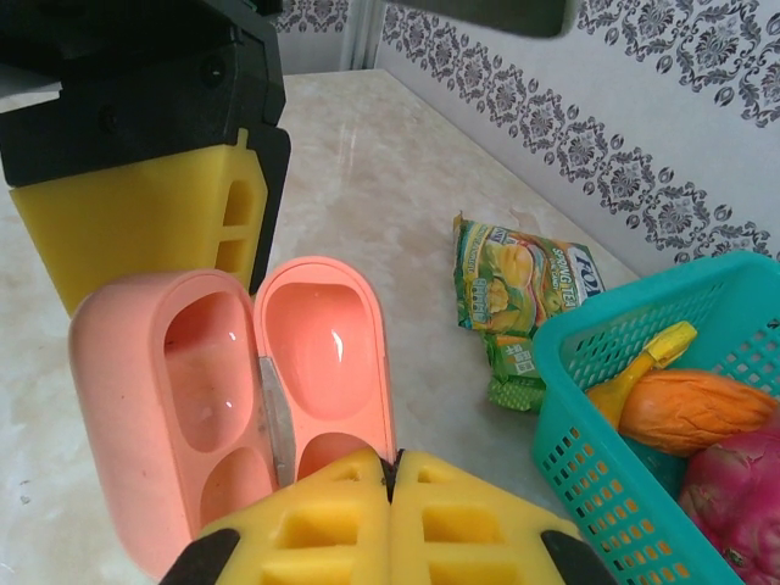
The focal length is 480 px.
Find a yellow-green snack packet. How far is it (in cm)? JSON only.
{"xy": [518, 279], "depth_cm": 41.3}
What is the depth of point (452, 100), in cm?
63.7
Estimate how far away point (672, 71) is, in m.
0.420
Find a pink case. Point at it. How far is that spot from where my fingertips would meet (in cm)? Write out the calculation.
Where the fingertips would meet: pixel (393, 478), depth ≈ 9.3 cm
Pink case: pixel (159, 329), depth ≈ 6.9 cm
Forward = object depth - fingertip depth = 6.9 - 9.3 = -2.4 cm
Right of the fingertips ≈ -3.4 cm
Down from the fingertips ≈ -3.1 cm
Straight-line distance = √(forward² + right² + down²) = √((-2.4)² + (-3.4)² + (-3.1)²) = 5.2 cm
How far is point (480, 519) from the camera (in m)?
0.070
